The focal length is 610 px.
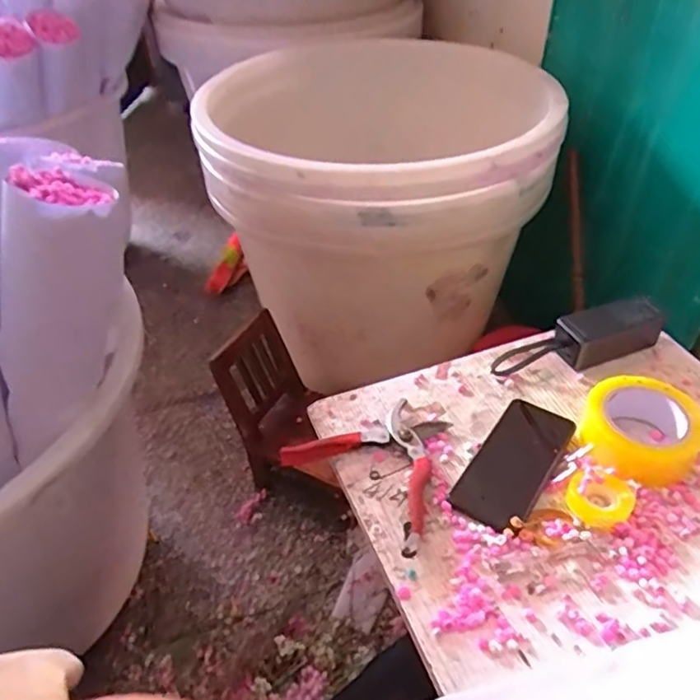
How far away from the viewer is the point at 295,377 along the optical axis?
4.690 feet

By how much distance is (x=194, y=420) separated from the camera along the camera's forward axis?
157.8cm

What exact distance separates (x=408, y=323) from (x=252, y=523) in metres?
0.55

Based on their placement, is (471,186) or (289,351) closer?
(471,186)

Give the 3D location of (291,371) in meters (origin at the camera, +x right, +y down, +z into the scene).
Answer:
(-0.135, 0.051, 1.425)

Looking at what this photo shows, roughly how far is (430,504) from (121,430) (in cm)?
60.0

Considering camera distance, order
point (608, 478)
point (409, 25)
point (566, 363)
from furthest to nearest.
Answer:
point (409, 25) → point (566, 363) → point (608, 478)

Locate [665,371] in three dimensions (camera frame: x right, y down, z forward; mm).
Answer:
(394, 26, 763)

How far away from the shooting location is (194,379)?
5.346 ft

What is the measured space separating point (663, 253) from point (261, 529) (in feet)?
3.23

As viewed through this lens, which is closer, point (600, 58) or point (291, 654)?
point (291, 654)

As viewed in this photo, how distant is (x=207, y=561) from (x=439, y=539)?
0.80m

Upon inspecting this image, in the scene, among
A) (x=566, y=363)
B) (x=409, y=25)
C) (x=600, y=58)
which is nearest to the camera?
(x=566, y=363)

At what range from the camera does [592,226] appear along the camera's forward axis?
1.35 m

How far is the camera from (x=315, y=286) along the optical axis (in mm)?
1216

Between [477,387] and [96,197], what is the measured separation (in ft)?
1.62

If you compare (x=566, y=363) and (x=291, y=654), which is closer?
(x=566, y=363)

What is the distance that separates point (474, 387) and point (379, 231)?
1.343 feet

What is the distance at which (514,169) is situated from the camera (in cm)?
103.7

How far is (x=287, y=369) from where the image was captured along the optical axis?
56.04 inches

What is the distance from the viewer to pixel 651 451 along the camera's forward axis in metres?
0.62

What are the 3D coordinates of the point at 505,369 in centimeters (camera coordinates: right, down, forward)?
(19.2, 2.4, 75.6)

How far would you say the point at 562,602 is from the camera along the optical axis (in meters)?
0.54
